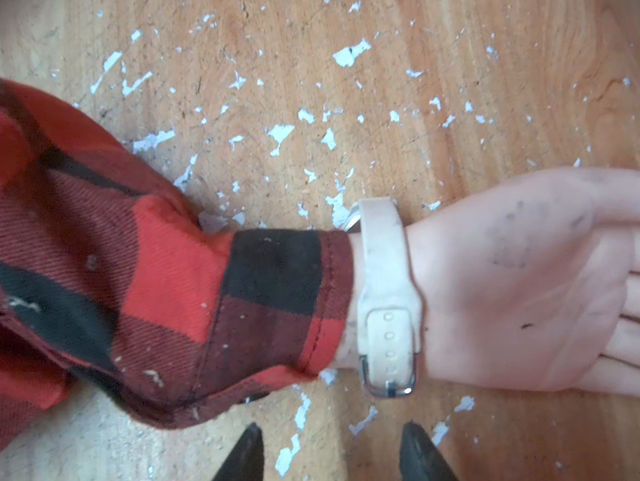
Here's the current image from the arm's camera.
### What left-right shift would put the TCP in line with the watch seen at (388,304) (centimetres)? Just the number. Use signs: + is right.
1.8

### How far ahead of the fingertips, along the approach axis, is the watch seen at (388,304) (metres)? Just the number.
0.031

